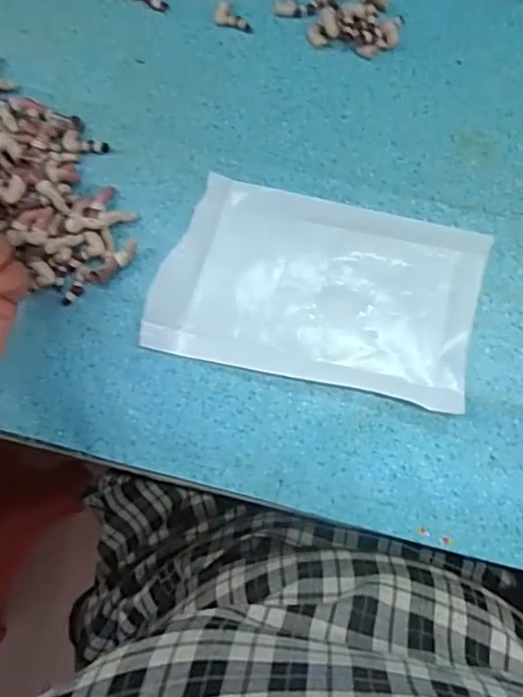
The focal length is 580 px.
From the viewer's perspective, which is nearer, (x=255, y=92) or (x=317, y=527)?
(x=255, y=92)

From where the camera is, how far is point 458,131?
14.44 inches

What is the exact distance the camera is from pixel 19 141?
38.3 centimetres

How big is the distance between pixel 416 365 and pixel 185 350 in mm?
146

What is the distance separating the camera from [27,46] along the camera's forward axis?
1.348 ft

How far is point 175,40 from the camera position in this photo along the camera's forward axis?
1.307 ft

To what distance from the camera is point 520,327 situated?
1.167 ft

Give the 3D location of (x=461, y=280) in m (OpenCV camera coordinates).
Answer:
(0.128, -0.044, 0.360)

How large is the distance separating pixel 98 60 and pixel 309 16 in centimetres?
15.0

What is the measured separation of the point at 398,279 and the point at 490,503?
0.488 feet

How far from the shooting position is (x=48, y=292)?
38.7 centimetres

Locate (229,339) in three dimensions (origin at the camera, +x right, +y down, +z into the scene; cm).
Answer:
(-2.0, -0.7, 38.1)

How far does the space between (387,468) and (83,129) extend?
11.79 inches

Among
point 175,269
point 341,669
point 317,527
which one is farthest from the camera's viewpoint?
point 317,527

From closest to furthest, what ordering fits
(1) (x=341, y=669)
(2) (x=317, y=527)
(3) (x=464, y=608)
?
(1) (x=341, y=669)
(3) (x=464, y=608)
(2) (x=317, y=527)

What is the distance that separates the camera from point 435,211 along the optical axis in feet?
1.203

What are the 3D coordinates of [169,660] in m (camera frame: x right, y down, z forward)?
(-0.036, 0.125, 0.255)

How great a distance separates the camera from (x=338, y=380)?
0.369 meters

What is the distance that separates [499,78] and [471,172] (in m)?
0.069

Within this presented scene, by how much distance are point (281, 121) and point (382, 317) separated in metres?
0.149

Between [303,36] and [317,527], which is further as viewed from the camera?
[317,527]

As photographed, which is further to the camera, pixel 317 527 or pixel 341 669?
pixel 317 527

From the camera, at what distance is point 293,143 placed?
1.249ft
